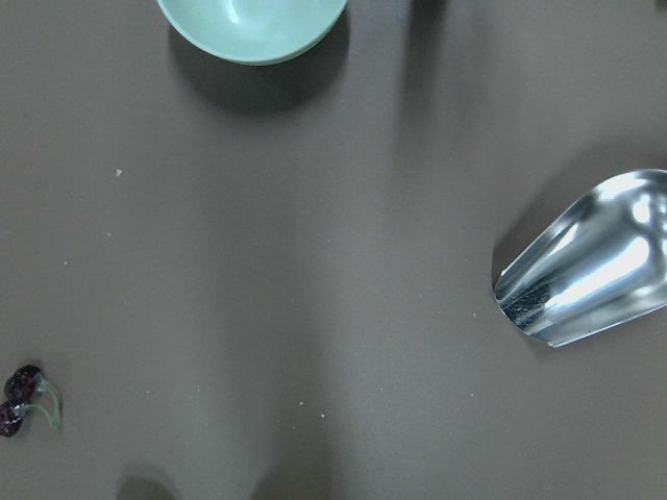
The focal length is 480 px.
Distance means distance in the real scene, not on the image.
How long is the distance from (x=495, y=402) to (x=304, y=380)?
0.495 ft

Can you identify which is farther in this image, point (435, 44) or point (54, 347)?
point (54, 347)

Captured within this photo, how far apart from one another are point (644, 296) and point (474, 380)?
0.136 metres

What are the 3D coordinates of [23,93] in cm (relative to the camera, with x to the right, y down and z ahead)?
(-24.3, -12.1, 37.4)

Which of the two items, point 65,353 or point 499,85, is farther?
point 65,353

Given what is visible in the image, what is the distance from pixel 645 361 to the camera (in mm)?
371

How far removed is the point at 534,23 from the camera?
1.167 feet

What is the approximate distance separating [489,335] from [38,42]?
41.7 cm

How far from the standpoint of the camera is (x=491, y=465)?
1.253 ft

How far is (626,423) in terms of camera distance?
375 millimetres

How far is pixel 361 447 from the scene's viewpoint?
0.385 metres

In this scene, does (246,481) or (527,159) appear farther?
(246,481)

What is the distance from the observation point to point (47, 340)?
0.388 meters

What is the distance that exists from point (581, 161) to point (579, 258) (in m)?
0.075

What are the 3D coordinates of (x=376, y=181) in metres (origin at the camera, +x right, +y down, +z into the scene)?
(0.032, -0.051, 0.369)

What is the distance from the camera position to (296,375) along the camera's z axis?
383 millimetres

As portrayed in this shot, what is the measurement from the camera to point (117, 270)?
0.382 meters

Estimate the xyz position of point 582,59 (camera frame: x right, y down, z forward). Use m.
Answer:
(0.183, -0.140, 0.356)

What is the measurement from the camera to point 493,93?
361mm

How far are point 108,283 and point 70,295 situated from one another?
33mm

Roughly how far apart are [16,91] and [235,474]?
0.350 meters
